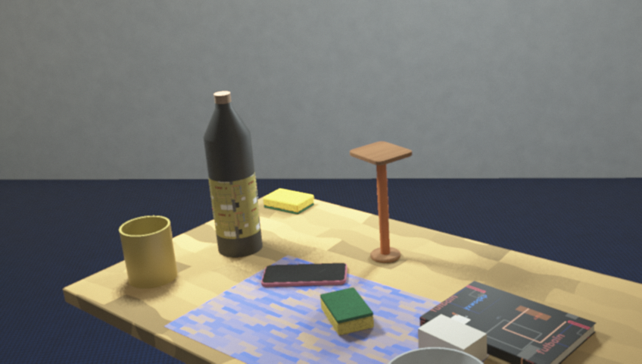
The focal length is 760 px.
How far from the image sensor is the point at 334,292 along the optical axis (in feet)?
4.09

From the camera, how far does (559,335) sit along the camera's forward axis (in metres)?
1.10

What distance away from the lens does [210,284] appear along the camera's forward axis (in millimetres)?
1362

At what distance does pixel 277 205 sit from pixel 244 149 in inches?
11.21

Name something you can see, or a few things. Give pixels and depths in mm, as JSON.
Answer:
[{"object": "sponge", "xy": [288, 201], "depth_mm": 1646}, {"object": "block", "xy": [453, 337], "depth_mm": 1074}, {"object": "bottle", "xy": [232, 181], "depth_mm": 1405}, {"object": "phone", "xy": [304, 274], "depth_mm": 1353}]

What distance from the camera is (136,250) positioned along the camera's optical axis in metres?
1.34

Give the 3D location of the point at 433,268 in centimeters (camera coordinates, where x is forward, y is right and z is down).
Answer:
(136.1, 20.1, 15.3)

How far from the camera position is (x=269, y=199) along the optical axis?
166.7 cm

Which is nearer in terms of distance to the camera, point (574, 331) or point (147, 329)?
point (574, 331)

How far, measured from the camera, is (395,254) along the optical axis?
4.609 feet

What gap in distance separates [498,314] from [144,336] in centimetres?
56.6

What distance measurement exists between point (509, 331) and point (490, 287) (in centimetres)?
13.7

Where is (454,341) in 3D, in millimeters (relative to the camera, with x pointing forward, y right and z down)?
(1063, 186, 222)

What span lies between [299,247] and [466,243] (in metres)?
0.32

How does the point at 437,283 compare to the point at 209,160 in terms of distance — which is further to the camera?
the point at 209,160

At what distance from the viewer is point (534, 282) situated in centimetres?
128.6

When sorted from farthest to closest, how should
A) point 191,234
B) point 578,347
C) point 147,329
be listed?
point 191,234 > point 147,329 > point 578,347

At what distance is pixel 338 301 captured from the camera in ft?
3.99
